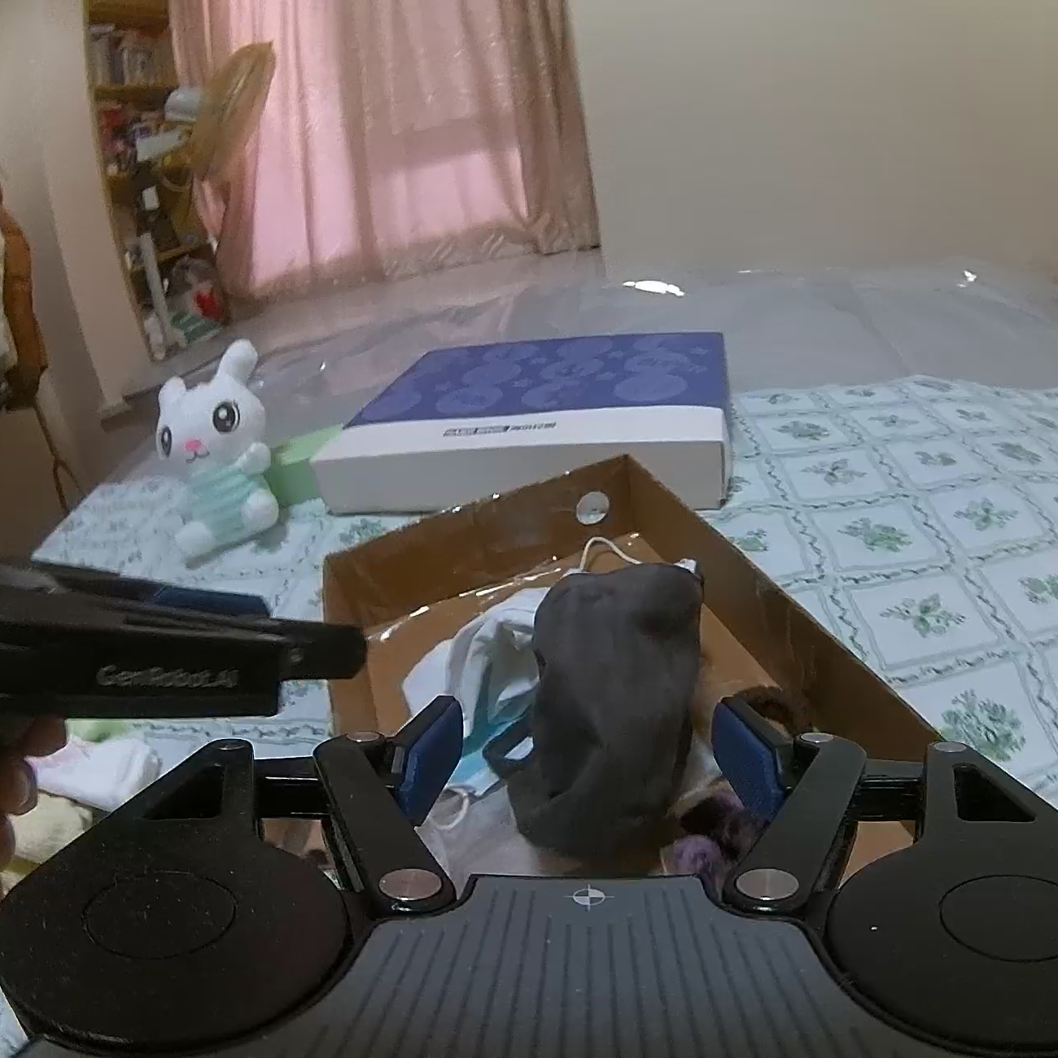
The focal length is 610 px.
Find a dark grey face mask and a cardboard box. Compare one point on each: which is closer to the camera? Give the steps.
Dark grey face mask: at (609, 729), depth: about 20.4 cm
Cardboard box: at (474, 420), depth: about 50.3 cm
Comparison: 20.4 < 50.3
Closer: dark grey face mask
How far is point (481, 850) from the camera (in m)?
0.235
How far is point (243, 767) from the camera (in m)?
0.076
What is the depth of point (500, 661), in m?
0.285
